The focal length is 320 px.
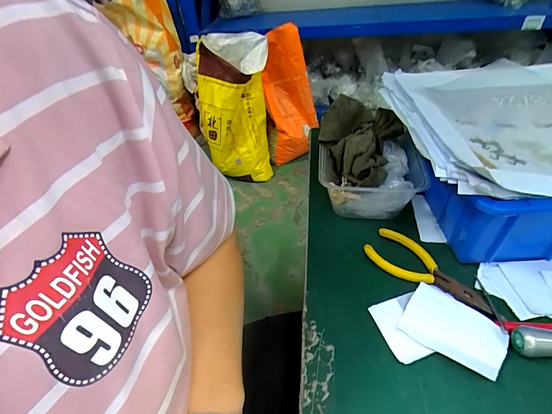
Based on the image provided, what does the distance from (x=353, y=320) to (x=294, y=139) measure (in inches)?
62.79

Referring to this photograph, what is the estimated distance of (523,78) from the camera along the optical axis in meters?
0.361

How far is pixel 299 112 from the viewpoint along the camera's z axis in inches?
74.66

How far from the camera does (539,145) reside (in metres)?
0.281

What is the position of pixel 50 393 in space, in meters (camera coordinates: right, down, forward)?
(-0.096, 0.079, 0.136)

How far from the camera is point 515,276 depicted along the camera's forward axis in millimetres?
299

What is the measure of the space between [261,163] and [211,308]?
4.936 feet

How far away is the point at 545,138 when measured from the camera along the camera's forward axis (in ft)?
0.944

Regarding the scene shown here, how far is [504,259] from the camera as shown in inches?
12.11

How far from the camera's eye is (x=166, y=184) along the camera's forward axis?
190 mm

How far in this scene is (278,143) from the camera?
1.861m

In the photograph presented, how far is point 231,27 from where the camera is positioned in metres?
2.207

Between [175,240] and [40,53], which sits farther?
[175,240]

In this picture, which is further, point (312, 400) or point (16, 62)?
point (312, 400)

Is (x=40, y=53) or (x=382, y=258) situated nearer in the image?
(x=40, y=53)

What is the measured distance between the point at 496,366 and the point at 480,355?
1.2 cm

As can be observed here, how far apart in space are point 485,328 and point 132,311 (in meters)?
0.266

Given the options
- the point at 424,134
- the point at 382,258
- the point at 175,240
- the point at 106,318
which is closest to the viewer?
the point at 106,318

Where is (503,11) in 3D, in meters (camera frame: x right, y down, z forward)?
(1.050, -0.902, 1.477)

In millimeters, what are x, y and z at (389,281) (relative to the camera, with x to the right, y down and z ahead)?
(109, 72, 308)

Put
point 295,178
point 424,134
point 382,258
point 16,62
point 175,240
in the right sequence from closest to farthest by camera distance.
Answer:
1. point 16,62
2. point 175,240
3. point 424,134
4. point 382,258
5. point 295,178

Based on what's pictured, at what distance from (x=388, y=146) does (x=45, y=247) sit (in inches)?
13.70

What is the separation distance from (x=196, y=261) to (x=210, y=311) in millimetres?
44
